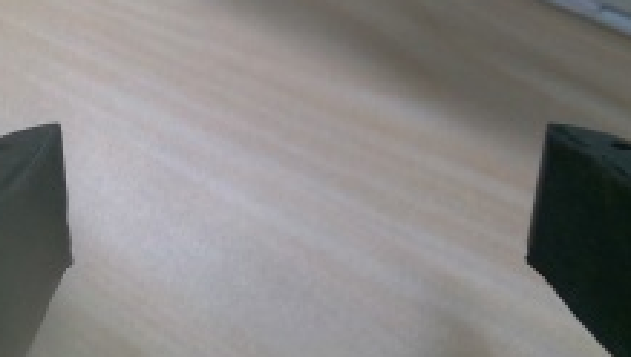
Pixel (462, 122) vs pixel (332, 306): is the first one nearer the camera? Yes or no?
No
Tell me how far into the scene pixel (534, 243) sits, measured from the camera. Use metres. Digits only.
0.109
How far away does pixel (47, 41) sit from the point where this was shot? Use metres. Digits only.
0.158
Estimate how far from the lens pixel (427, 99) is. Use metres. Digits only.
0.155
dist pixel (427, 99) to pixel (269, 107)? Use metres. Digits only.
0.039
